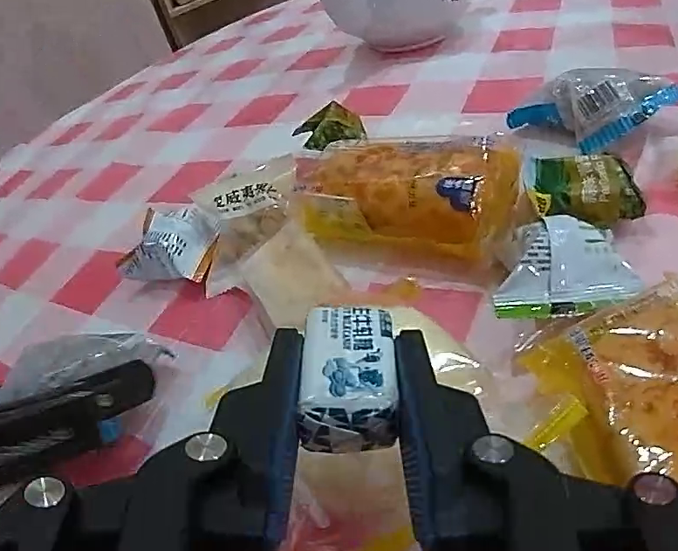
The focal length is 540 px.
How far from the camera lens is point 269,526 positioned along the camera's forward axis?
0.071 metres

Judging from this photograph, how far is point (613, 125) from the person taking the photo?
10.20 inches

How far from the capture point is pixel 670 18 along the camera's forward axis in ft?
1.238

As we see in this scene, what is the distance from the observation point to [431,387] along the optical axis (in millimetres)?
98

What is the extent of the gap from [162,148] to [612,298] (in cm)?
41.6

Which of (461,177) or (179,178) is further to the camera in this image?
(179,178)

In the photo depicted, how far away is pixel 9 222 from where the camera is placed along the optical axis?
470mm

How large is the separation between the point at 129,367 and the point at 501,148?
19.5 cm

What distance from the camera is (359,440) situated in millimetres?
104

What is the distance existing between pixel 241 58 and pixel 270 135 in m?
0.273

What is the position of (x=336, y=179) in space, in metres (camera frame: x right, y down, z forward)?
(-0.001, -0.048, 0.266)

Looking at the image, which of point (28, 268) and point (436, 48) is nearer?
point (28, 268)

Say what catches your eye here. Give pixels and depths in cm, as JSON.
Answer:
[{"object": "small white-and-blue wrapped sweet", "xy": [350, 382], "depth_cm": 10.5}]

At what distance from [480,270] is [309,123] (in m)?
0.160

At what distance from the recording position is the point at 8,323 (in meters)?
0.323

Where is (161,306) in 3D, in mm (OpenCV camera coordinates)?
(-98, 19, 287)

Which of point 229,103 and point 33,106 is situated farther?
point 33,106

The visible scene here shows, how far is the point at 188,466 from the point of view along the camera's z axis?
7.6cm
